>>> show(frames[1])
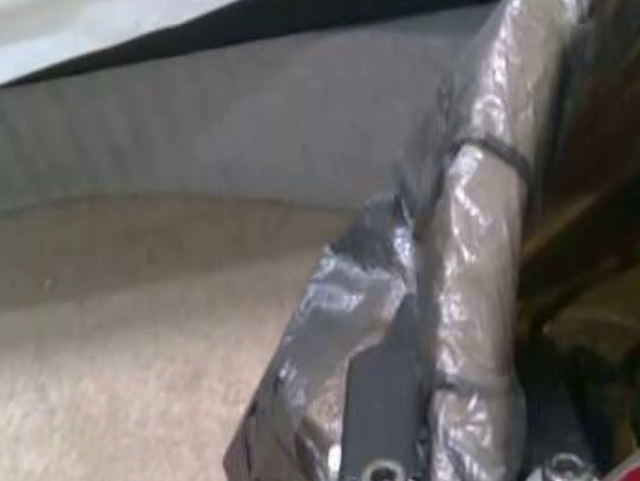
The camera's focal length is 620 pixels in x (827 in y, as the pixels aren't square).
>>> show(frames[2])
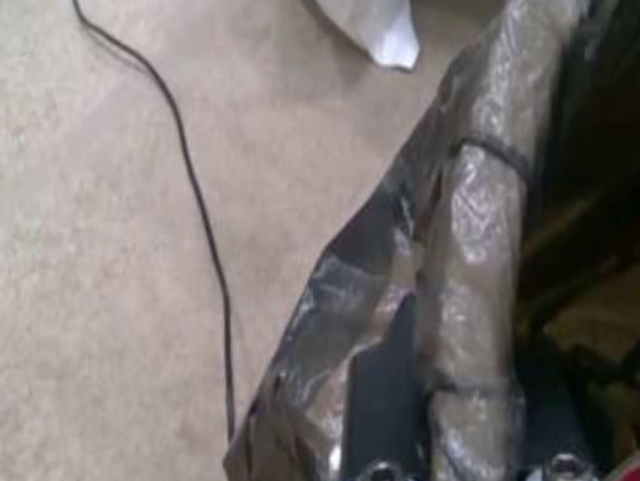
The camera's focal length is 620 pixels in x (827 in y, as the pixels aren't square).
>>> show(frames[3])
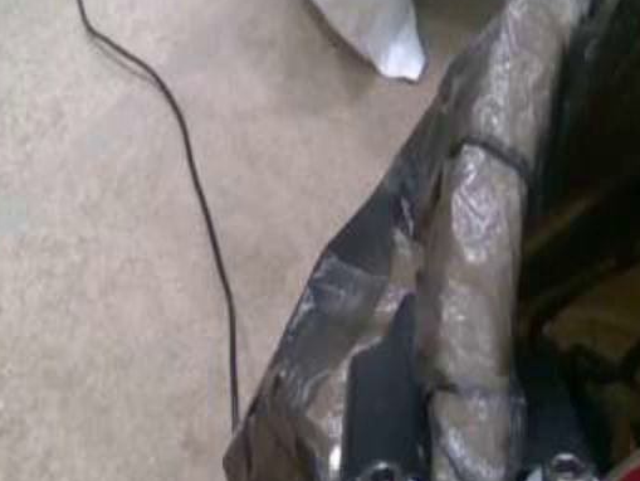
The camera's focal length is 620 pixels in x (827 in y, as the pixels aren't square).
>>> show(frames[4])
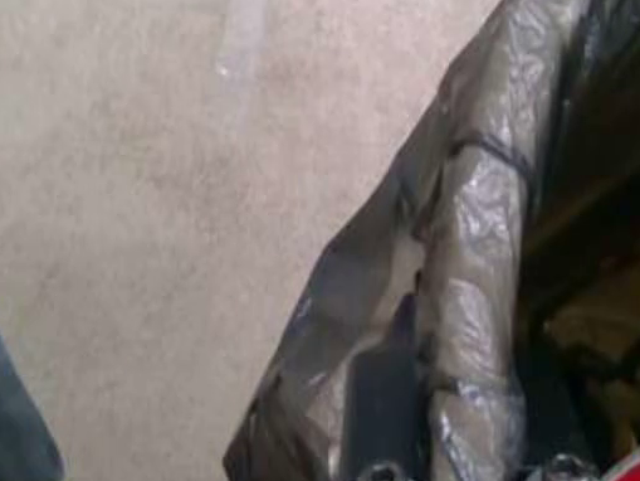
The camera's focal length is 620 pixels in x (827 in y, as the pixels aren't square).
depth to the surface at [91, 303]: 58.0 cm
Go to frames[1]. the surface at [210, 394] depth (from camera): 61.2 cm
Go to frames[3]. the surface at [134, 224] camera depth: 74.5 cm
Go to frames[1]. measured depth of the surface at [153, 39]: 60.1 cm
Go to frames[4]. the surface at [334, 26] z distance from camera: 72.4 cm
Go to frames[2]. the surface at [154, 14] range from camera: 95.8 cm
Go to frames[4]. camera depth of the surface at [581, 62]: 15.4 cm
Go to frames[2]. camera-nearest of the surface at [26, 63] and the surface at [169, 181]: The surface at [169, 181]
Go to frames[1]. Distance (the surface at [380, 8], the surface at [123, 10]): 20.4 cm
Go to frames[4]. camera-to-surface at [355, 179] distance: 62.1 cm
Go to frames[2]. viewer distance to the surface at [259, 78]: 84.8 cm
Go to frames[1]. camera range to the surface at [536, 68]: 13.4 cm
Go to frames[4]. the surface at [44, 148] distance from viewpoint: 66.8 cm
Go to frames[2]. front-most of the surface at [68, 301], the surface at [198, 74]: The surface at [68, 301]
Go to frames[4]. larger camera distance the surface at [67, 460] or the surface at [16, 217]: The surface at [16, 217]
